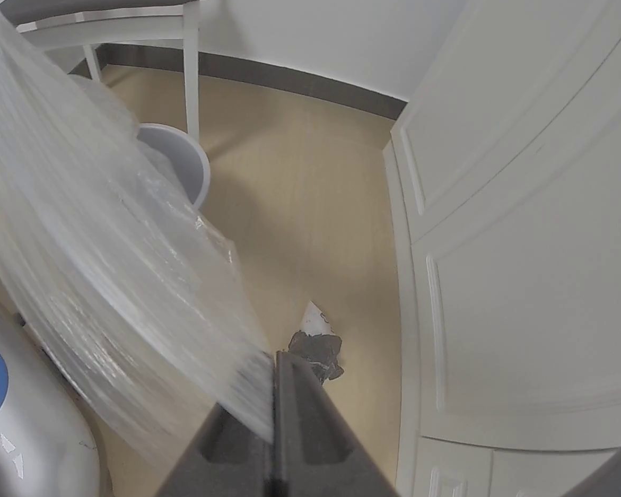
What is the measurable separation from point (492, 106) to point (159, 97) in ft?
2.91

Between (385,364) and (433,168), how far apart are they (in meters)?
0.44

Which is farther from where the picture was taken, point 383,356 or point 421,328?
point 383,356

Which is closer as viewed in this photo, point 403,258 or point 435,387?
point 435,387

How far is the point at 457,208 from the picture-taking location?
0.48 meters

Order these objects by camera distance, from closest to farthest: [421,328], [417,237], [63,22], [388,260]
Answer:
[63,22]
[421,328]
[417,237]
[388,260]

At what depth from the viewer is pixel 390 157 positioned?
0.78m

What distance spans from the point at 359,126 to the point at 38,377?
1.05 m

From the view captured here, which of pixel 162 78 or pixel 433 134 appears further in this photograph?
pixel 162 78

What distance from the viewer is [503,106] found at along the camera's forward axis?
37.2 cm

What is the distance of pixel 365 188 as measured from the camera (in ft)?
2.61

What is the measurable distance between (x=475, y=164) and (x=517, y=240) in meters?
0.16

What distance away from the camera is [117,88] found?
66.8cm

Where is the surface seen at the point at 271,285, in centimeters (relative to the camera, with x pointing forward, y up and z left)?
(58.6, -8.1, 8.2)

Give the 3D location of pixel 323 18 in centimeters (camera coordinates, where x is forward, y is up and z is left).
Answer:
(66.3, 68.9, -6.2)

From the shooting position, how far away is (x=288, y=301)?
0.58 metres

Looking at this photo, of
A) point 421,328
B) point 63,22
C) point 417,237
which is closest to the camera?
point 63,22

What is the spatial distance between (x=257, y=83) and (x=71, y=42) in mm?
682

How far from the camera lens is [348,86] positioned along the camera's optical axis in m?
0.88

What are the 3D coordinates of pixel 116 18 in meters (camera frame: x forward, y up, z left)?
(0.272, 0.364, 0.299)

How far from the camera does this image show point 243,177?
67.6 cm

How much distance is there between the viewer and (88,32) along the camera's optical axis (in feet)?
0.87

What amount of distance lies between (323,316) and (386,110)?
824mm
